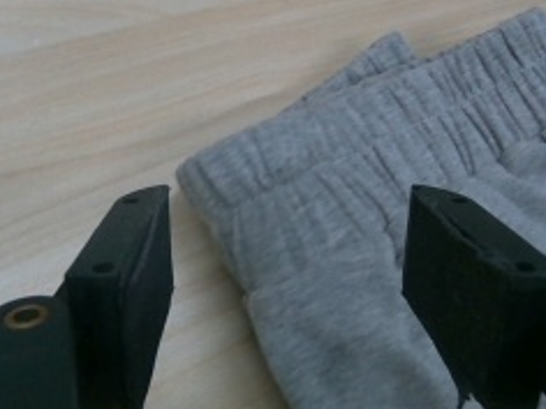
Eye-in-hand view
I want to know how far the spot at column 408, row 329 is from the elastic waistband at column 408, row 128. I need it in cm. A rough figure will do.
7
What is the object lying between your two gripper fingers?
A grey garment with a gathered waistband
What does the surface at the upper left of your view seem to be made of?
It seems to be made of light-coloured wood or a wood-look laminate.
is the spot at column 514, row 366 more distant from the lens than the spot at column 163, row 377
No.
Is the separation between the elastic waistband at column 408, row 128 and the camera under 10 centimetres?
No.
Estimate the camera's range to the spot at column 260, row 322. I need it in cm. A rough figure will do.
14
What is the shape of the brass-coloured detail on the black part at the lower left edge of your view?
A round ring
